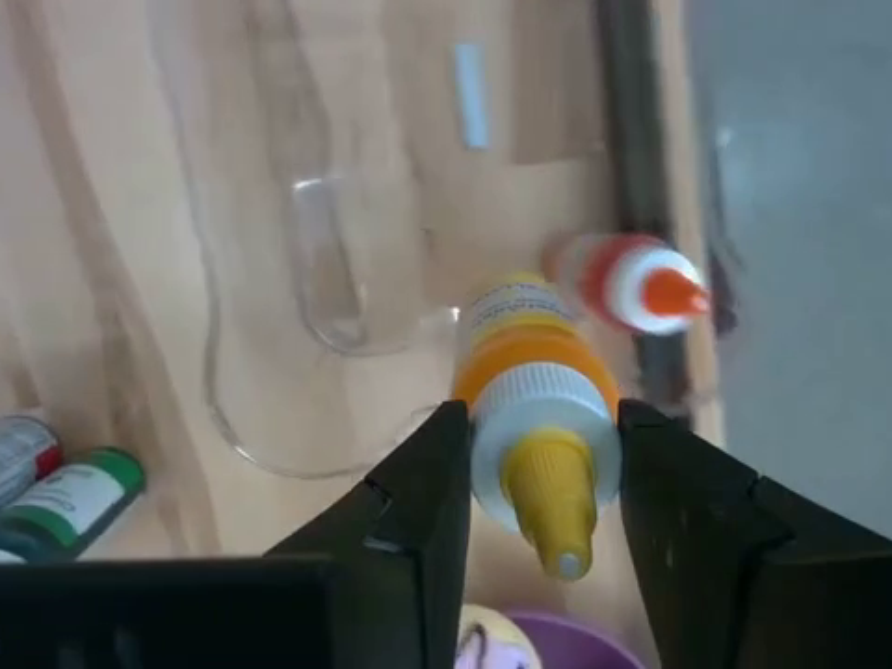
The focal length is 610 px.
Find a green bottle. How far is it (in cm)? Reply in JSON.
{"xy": [47, 526], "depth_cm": 20.9}
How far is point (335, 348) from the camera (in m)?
0.281
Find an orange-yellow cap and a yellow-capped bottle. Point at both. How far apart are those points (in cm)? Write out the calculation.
Orange-yellow cap: pixel (675, 296), depth ≈ 18.5 cm
Yellow-capped bottle: pixel (534, 383), depth ≈ 10.1 cm
Offset across the image ≈ 5.2 cm
Depth offset = 18.5 − 10.1 = 8.4 cm
Distance = √(offset across the image² + depth offset²) = √(5.2² + 8.4²) = 9.9 cm
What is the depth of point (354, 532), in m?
0.062
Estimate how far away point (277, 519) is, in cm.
29.1
